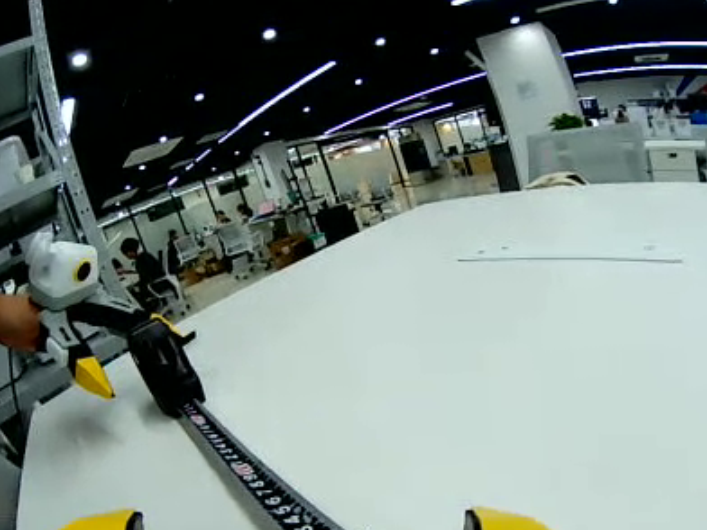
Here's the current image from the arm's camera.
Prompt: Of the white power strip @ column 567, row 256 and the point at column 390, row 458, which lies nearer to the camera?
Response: Should be the point at column 390, row 458.

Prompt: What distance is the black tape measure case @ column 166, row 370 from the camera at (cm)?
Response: Around 29.3 cm.

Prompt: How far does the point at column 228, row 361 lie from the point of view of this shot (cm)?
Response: About 39.5 cm.

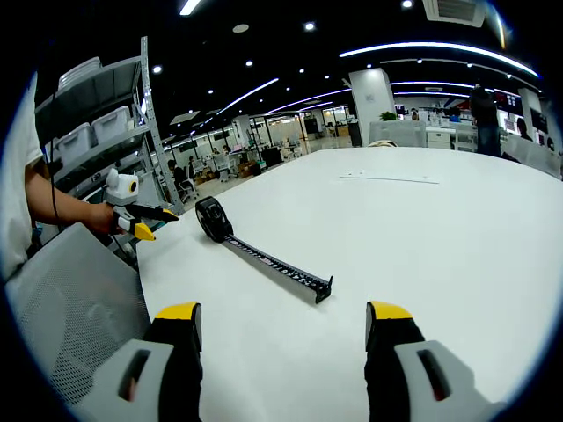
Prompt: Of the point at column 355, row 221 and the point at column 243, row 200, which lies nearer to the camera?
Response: Should be the point at column 355, row 221.

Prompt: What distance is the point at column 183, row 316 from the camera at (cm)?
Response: Around 10.9 cm.

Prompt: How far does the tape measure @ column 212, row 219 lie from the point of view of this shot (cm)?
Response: About 33.9 cm.

